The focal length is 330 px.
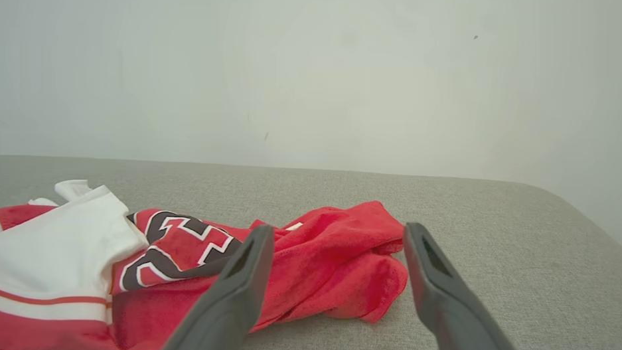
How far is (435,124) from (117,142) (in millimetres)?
670

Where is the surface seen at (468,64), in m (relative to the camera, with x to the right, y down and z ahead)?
(0.296, -0.207, 0.605)

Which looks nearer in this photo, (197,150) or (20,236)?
(20,236)

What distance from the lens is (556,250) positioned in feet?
0.997

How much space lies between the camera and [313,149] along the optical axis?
27.48 inches

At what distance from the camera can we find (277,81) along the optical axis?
66.5 centimetres

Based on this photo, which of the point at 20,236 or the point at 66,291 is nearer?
the point at 66,291

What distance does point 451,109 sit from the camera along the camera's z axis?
2.080 ft

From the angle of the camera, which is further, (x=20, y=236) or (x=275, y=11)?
(x=275, y=11)

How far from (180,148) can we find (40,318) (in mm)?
560

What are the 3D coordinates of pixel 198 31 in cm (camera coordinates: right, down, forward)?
(-20.1, -25.8, 65.6)

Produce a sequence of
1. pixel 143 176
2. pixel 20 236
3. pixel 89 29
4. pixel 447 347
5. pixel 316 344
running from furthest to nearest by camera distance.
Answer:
pixel 89 29
pixel 143 176
pixel 20 236
pixel 316 344
pixel 447 347

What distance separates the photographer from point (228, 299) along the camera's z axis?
0.260ft

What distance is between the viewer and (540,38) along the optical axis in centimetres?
57.3

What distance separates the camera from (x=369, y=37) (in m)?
0.617

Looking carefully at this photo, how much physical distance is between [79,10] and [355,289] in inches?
29.42

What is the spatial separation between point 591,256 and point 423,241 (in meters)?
0.338

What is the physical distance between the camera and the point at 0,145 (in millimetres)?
793

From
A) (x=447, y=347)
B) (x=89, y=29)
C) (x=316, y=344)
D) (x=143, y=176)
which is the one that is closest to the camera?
(x=447, y=347)

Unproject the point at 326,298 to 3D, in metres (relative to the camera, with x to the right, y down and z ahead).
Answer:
(0.010, 0.082, 0.207)

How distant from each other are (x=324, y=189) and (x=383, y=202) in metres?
0.080

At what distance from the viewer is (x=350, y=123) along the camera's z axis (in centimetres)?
67.1

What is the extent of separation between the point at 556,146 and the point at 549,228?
1.244 feet
